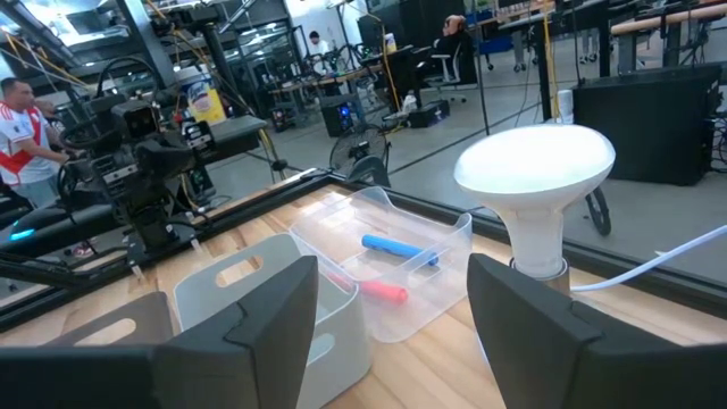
Q1. what is distance of the blue marker seen at 377,243 to the camera
Answer in centimeters.
A1. 49.2 centimetres

